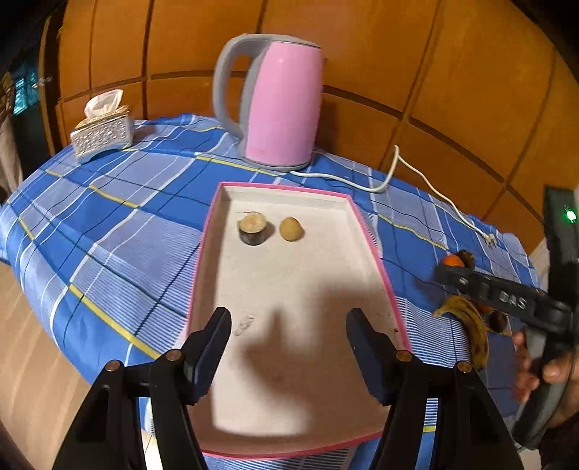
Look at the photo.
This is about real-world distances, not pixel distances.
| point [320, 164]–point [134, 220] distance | 0.350 m |
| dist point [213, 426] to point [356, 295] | 0.188 m |
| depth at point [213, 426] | 0.122 m |
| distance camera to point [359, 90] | 0.385 m |
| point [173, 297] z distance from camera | 0.191 m |
